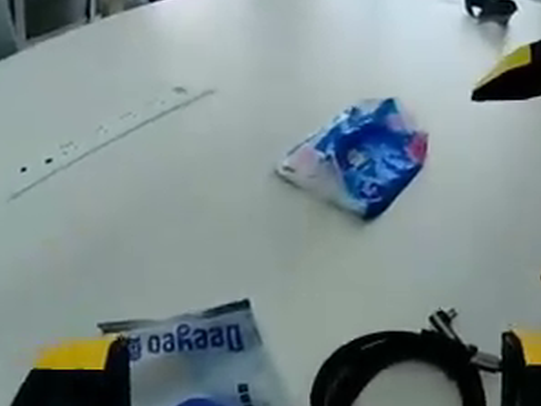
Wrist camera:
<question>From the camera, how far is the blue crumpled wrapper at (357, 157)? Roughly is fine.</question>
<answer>13 in.</answer>
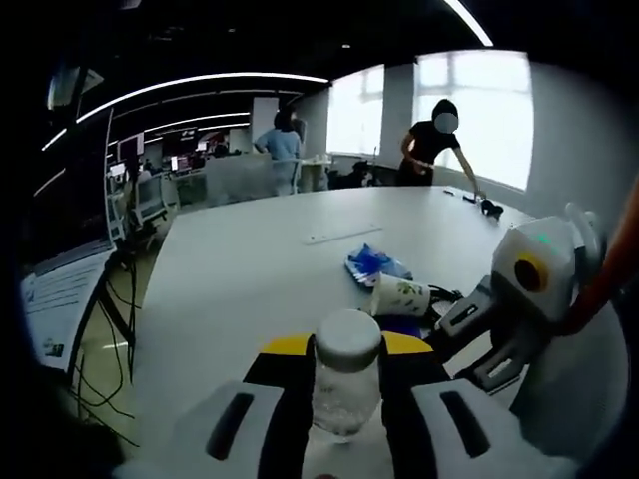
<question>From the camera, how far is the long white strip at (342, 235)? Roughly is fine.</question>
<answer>25 in.</answer>
